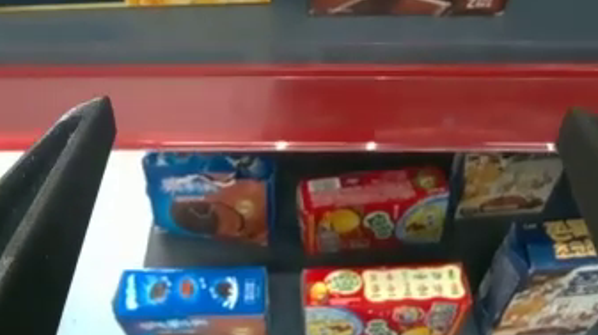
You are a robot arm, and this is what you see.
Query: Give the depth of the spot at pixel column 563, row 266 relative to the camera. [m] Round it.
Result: 0.47
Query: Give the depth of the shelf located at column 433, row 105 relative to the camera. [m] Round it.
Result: 0.24
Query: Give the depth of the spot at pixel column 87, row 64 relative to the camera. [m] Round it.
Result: 0.24
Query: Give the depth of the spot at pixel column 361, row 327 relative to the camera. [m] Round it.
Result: 0.55
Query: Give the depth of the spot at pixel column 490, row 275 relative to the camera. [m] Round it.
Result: 0.54
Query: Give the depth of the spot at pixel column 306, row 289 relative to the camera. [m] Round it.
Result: 0.54
